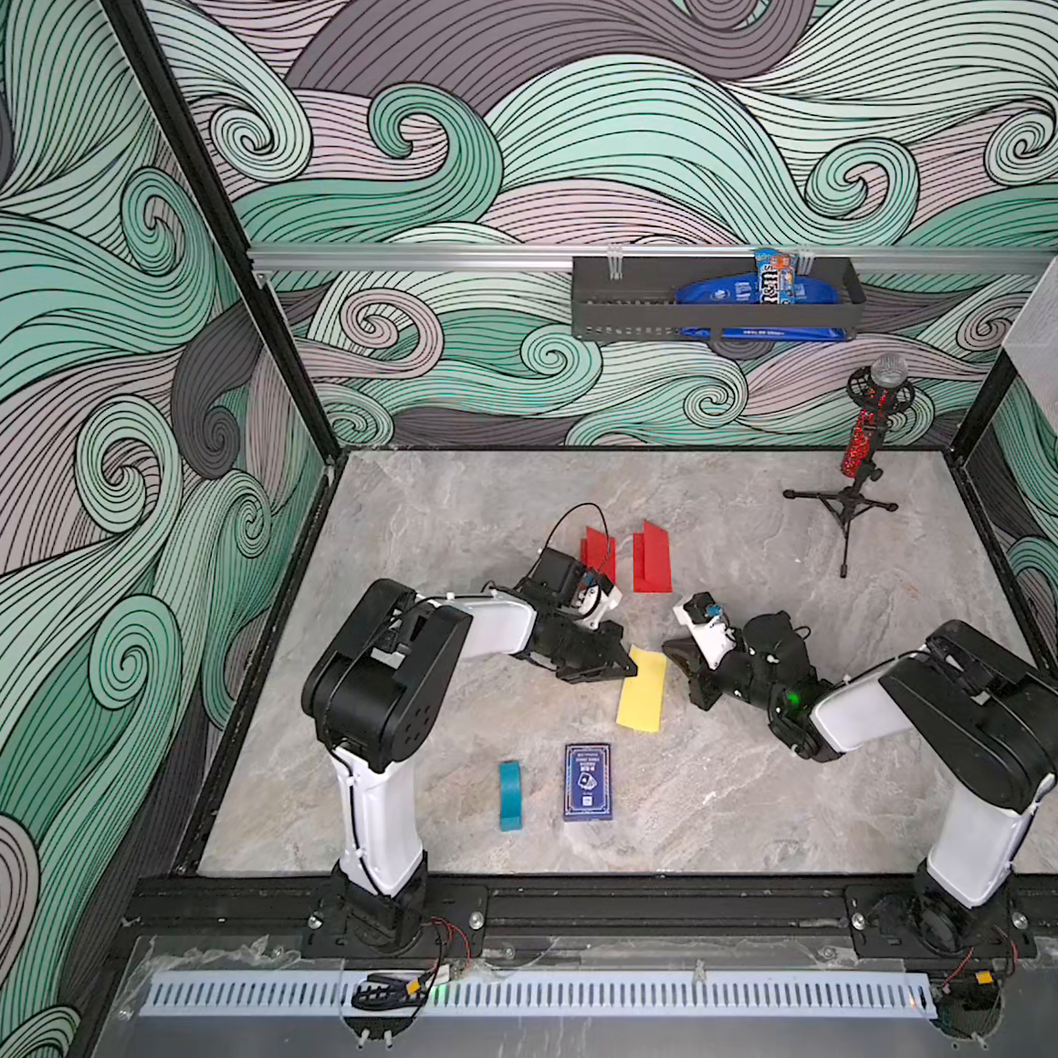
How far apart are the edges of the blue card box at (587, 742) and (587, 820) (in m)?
0.091
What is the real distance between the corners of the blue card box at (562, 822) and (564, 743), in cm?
9.3
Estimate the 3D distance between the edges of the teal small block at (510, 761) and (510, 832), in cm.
8.2
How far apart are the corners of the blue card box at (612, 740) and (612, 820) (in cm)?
9.3
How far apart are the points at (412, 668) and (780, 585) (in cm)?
67.7
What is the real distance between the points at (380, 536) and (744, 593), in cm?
60.7
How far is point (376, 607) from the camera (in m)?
0.552
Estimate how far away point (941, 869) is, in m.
0.637
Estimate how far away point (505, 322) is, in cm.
108.2
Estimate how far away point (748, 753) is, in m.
0.878
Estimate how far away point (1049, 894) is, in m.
0.780
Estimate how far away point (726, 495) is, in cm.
117.2
